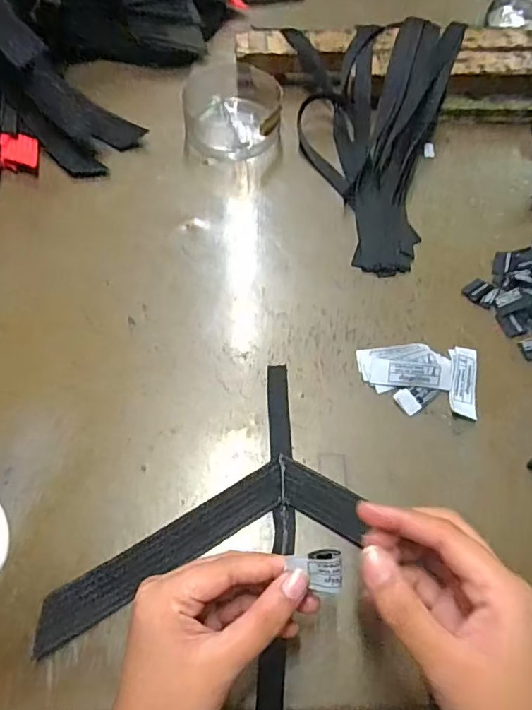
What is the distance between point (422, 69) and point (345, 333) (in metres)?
0.302

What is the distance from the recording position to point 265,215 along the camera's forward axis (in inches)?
19.98

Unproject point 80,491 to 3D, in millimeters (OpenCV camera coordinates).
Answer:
(-136, 101, 377)

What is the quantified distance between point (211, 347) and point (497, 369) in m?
0.239

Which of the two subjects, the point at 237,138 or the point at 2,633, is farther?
the point at 237,138

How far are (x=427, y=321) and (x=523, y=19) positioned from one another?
389 millimetres

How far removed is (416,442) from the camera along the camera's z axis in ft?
1.303

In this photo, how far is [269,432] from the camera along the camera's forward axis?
0.396 meters

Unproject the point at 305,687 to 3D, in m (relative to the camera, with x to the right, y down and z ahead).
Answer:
(0.026, 0.213, 0.320)

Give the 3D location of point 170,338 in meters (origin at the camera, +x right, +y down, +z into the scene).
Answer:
(-0.081, -0.014, 0.439)

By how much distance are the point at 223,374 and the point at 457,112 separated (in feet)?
1.263

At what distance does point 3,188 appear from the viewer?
1.677 ft

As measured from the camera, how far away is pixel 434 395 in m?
0.413

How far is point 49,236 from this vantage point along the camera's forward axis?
49.1 cm

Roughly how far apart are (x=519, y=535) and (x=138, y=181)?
1.498 feet

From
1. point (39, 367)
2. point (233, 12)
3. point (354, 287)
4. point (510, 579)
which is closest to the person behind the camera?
point (510, 579)

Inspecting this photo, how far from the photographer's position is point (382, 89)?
1.787 feet

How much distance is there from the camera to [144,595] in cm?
24.6

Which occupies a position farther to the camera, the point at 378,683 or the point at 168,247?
the point at 168,247

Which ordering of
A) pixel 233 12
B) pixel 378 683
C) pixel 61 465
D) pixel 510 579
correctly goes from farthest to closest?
pixel 233 12
pixel 61 465
pixel 378 683
pixel 510 579

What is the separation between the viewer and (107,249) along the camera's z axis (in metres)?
0.485

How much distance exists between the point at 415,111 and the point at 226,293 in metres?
0.270

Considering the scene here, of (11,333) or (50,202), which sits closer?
(11,333)
